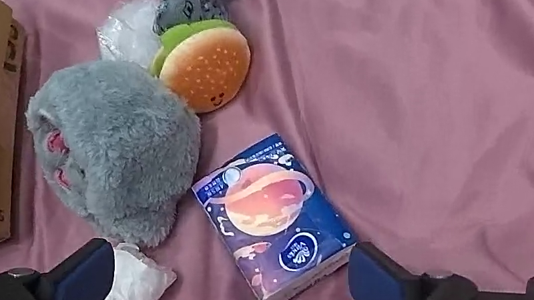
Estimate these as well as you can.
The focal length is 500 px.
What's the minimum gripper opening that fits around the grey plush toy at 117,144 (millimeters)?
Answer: about 91mm
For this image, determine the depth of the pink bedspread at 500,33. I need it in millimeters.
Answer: about 229mm
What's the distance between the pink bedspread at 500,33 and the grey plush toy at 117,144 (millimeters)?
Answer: about 201mm
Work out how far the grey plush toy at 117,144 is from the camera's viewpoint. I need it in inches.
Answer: about 8.9in
